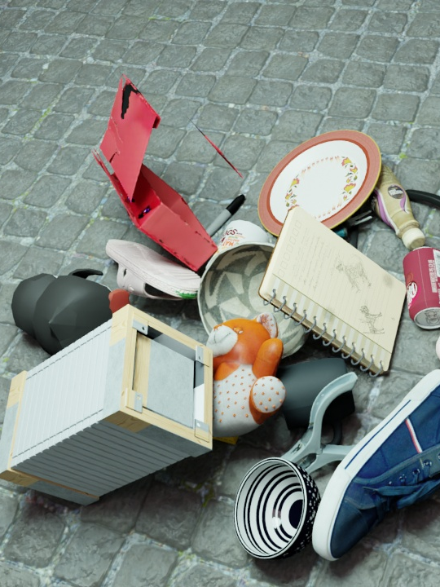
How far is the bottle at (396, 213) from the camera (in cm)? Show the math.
Edge pixels: (381, 165), (416, 248)
Real size across the line of sight ≈ 14.4 cm
Apparent size = √((416 − 381)² + (248 − 165)²) = 90 px
Focal length ≈ 750 px
Distance from the camera = focal length × real size ÷ apparent size = 750 × 14.4 ÷ 90 = 120.0 cm
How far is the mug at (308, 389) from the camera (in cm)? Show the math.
Edge pixels: (330, 357), (330, 443)
Real size across the line of sight ≈ 11.6 cm
Apparent size = 443 − 357 = 86 px
Distance from the camera = focal length × real size ÷ apparent size = 750 × 11.6 ÷ 86 = 101.2 cm
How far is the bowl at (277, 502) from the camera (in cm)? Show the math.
Edge pixels: (275, 457), (275, 559)
Real size across the line of sight ≈ 12.7 cm
Apparent size = 559 − 457 = 102 px
Distance from the camera = focal length × real size ÷ apparent size = 750 × 12.7 ÷ 102 = 93.4 cm
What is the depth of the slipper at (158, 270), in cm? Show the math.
Edge pixels: (105, 251), (196, 295)
Real size across the line of sight ≈ 16.0 cm
Apparent size = √((196 − 105)² + (295 − 251)²) = 101 px
Distance from the camera = focal length × real size ÷ apparent size = 750 × 16.0 ÷ 101 = 118.8 cm
